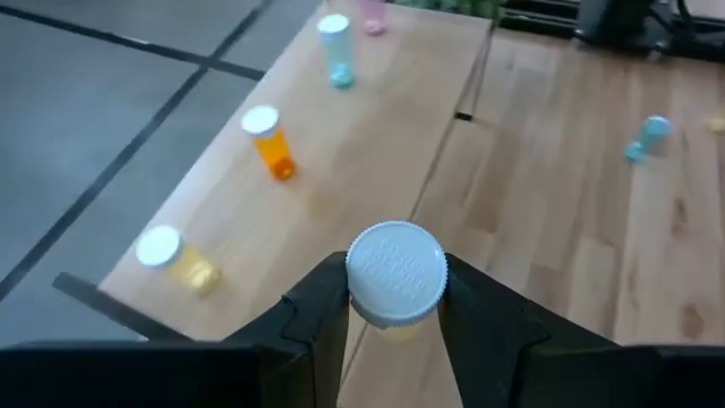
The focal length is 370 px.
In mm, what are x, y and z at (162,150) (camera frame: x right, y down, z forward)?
(-925, -259, 1668)

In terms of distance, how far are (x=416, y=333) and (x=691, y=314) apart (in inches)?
10.56

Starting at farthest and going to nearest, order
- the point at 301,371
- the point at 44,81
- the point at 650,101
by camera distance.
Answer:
the point at 44,81 → the point at 650,101 → the point at 301,371

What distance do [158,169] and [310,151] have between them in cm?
156.3

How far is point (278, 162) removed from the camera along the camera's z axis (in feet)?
0.946

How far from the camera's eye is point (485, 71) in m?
0.550

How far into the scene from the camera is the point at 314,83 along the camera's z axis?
1.181 ft

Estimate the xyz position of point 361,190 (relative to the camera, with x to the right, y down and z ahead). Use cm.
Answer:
(-0.2, -1.3, 29.2)

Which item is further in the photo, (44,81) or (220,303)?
(44,81)

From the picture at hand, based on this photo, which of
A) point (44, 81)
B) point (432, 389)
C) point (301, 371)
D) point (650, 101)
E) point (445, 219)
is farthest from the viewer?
point (44, 81)

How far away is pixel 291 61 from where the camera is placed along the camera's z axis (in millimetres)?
380

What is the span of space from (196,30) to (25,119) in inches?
39.00

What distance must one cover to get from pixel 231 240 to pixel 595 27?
23.23 inches

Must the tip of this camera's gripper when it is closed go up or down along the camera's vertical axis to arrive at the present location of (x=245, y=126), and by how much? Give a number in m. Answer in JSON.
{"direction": "up", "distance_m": 0.076}

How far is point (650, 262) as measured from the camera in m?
0.383

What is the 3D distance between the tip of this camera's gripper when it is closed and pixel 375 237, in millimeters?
17

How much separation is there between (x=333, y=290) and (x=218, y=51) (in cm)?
224.4

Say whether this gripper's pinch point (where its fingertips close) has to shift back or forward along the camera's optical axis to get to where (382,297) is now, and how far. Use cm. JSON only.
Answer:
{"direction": "back", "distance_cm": 1.9}

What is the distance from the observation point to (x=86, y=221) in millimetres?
1510

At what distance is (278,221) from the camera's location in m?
0.285

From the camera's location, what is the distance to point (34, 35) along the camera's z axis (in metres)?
2.249

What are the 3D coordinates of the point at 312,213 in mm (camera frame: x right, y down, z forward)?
(-41, 5, 286)

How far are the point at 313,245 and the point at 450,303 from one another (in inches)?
7.50

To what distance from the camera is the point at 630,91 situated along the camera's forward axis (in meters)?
0.501

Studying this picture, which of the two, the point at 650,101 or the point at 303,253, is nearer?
the point at 303,253

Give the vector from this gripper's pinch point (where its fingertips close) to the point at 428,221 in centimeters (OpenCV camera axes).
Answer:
(6.5, -0.2, 32.4)
